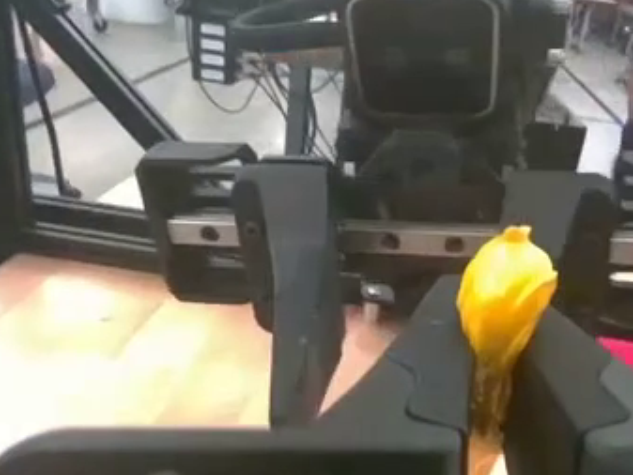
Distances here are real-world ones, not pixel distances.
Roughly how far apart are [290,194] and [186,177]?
0.048 m

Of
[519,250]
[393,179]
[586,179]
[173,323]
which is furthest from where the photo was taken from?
[173,323]

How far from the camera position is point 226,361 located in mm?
424

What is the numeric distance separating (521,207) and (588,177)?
0.071 ft

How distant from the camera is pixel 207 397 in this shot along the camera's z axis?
1.289 ft

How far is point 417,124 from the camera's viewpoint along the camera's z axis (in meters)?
0.193

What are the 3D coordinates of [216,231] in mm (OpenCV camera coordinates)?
(-32, -2, 212)

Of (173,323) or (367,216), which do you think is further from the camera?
(173,323)

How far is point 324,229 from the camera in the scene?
0.171 meters

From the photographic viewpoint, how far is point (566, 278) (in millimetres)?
172

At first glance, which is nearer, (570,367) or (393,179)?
(570,367)

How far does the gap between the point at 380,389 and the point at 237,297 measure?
0.160 meters

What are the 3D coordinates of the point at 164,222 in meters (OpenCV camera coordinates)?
(-0.049, -0.005, 0.211)

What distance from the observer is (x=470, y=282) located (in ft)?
0.277

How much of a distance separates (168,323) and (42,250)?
5.84 inches

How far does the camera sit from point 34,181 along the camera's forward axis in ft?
1.837

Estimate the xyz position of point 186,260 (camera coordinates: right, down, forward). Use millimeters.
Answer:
(-43, 8, 221)

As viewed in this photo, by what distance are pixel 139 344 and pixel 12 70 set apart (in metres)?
0.228

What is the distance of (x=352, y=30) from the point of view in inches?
7.00

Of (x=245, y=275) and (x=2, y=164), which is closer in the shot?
(x=245, y=275)

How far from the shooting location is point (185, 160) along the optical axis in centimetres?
20.5

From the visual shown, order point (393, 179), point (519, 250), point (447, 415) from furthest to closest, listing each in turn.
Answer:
point (393, 179) > point (519, 250) > point (447, 415)

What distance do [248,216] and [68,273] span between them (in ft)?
1.214
